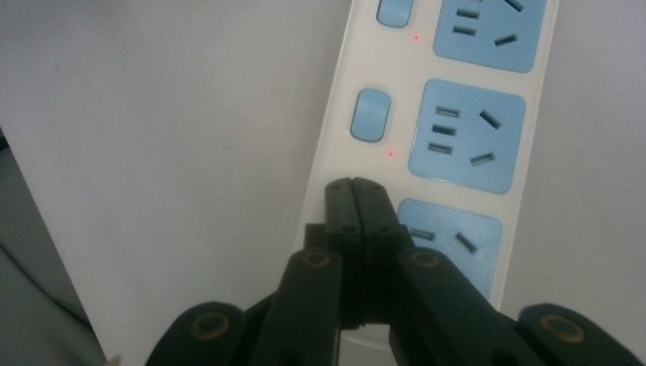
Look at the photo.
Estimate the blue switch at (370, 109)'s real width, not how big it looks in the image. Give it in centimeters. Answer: around 1 centimeter
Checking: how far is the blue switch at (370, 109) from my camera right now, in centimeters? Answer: around 11 centimeters
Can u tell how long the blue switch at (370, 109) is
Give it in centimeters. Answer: around 2 centimeters
